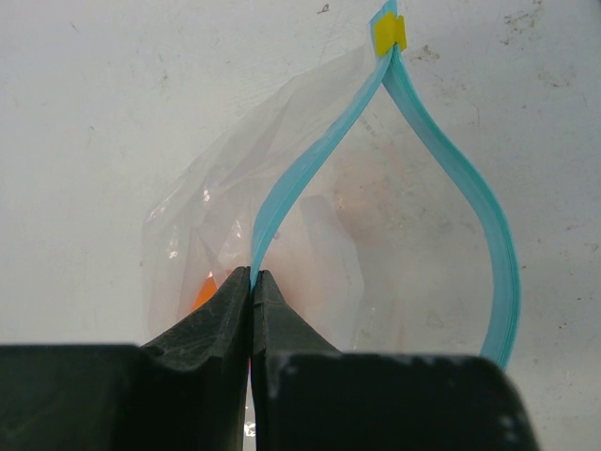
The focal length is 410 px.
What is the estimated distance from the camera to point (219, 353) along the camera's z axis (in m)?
0.072

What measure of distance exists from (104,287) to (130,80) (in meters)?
0.210

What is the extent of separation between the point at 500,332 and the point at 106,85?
16.58 inches

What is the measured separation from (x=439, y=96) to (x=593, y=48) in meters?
0.104

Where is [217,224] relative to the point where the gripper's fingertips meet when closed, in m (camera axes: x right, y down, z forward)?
(-0.058, -0.020, 0.213)

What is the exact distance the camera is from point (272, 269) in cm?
35.0

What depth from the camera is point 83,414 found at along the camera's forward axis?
2.9 centimetres

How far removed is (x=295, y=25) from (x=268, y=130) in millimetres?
94

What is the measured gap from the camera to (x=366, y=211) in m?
0.334

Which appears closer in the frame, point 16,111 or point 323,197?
point 323,197

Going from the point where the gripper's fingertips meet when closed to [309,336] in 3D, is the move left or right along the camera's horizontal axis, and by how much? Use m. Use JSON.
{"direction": "right", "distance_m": 0.019}

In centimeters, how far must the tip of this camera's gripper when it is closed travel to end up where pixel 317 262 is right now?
19.6

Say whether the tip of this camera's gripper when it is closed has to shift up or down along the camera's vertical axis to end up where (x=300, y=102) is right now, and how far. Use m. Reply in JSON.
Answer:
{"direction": "up", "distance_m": 0.124}

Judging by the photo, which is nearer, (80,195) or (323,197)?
(323,197)

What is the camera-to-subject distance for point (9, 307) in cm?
42.1

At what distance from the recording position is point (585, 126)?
0.300 m

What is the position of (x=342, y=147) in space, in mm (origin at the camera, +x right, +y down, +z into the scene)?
(34, -65, 342)

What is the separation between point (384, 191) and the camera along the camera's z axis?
1.087 ft

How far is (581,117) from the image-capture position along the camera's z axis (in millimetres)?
301

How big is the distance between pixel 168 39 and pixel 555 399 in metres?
0.442

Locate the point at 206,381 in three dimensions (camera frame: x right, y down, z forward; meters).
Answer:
(-0.013, 0.021, 0.055)

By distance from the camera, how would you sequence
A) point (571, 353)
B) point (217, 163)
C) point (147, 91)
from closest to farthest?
point (571, 353) → point (217, 163) → point (147, 91)

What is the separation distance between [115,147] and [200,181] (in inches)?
4.19

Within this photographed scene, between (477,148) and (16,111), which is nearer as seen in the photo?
(477,148)

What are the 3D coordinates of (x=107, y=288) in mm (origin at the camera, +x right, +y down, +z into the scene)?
(-193, 63, 391)

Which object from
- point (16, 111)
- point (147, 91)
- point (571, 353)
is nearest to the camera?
point (571, 353)

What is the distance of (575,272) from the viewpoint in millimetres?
296
